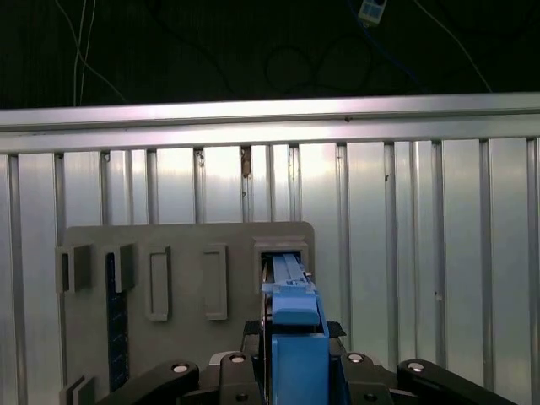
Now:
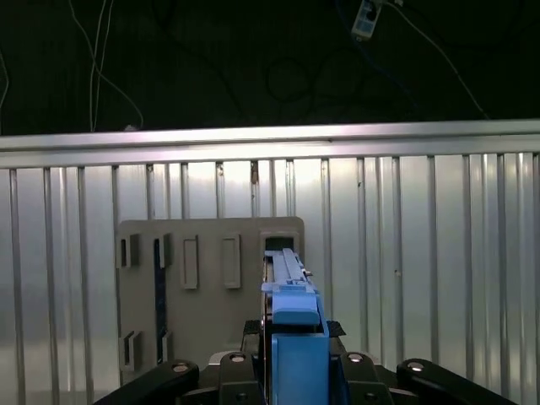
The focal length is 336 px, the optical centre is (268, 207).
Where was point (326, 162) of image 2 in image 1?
[343, 148]
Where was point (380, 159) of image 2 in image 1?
[416, 143]
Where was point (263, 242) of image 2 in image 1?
[258, 257]
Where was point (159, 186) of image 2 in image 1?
[117, 182]
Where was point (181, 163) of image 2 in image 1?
[148, 149]
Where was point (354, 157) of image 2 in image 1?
[381, 141]
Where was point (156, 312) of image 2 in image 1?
[110, 355]
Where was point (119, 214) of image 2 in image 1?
[65, 221]
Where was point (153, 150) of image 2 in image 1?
[110, 133]
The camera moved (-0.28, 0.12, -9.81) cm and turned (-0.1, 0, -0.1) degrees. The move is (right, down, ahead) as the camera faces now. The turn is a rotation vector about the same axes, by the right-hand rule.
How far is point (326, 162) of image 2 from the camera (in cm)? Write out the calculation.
Match in image 1: (343, 148)
Lens distortion: small
With the camera's turn undone = (343, 148) rotated by (0.1, 0, 0.1) degrees = (343, 148)
Shift in x = 343 − 326 = 17 px
Pixels from centre = 343 − 268 = 75 px
Depth = (focal length × move right − pixels from centre × move ahead) / shift = (336 × (-0.28) − 75 × (-9.81)) / 17 = (-94.08 − (-735.75)) / 17 = 641.67 / 17 = 37.7 cm
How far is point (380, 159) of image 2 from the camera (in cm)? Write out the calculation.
Match in image 1: (416, 143)
Lens distortion: small
With the camera's turn undone = (416, 143) rotated by (0.1, 0, 0.1) degrees = (416, 143)
Shift in x = 416 − 380 = 36 px
Pixels from centre = 416 − 268 = 148 px
Depth = (focal length × move right − pixels from centre × move ahead) / shift = (336 × (-0.28) − 148 × (-9.81)) / 36 = (-94.08 − (-1451.88)) / 36 = 1357.8 / 36 = 37.7 cm
